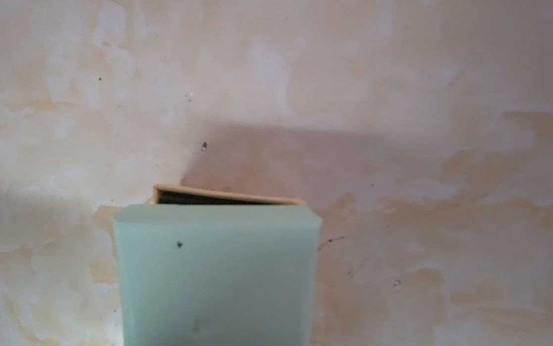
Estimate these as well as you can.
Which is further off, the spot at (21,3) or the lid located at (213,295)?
spot at (21,3)
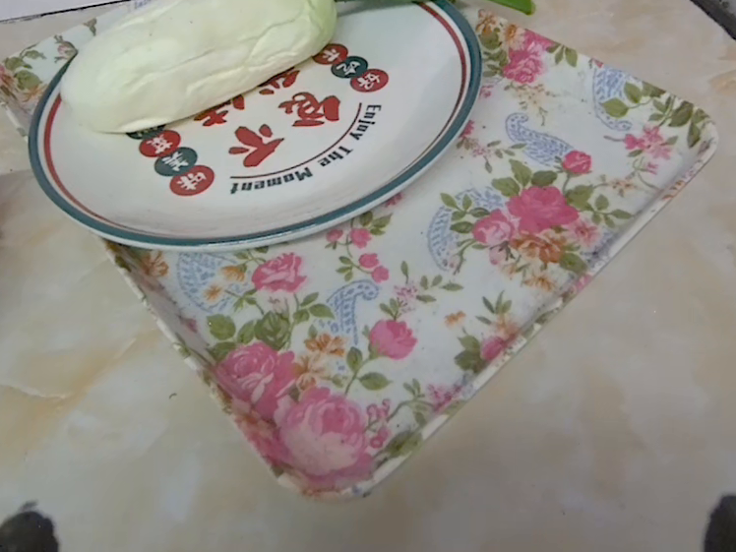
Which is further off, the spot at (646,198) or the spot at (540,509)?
spot at (646,198)
